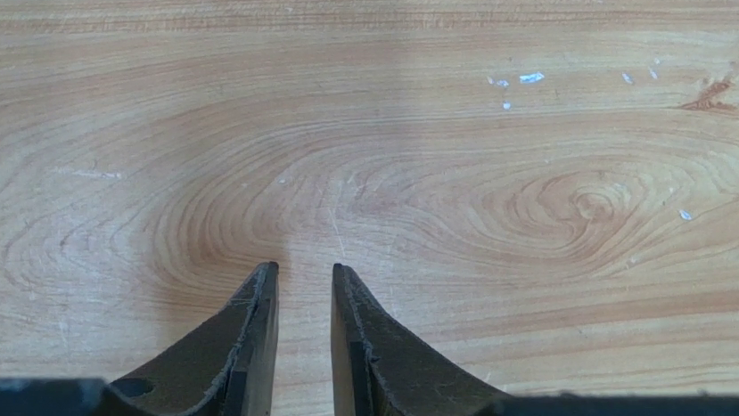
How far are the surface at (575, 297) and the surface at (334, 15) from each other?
5.0 inches
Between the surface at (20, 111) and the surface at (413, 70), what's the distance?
4.7 inches
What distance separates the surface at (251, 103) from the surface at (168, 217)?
1.7 inches
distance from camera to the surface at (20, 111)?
6.0 inches
